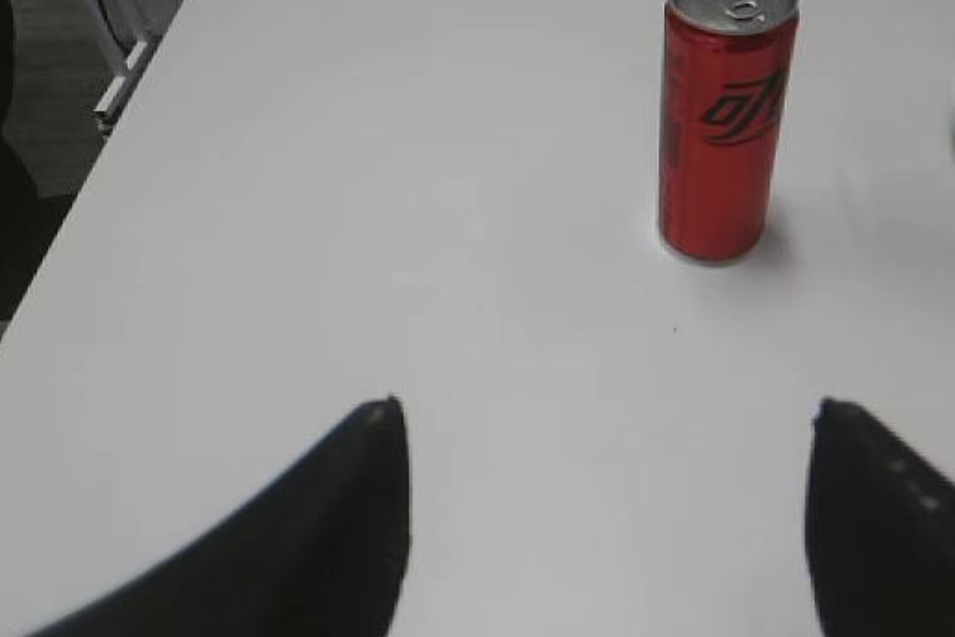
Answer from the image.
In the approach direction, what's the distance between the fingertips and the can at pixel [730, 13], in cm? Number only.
27.7

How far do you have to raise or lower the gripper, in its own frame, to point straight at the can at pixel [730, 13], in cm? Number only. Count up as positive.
2.5

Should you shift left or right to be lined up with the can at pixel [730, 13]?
right

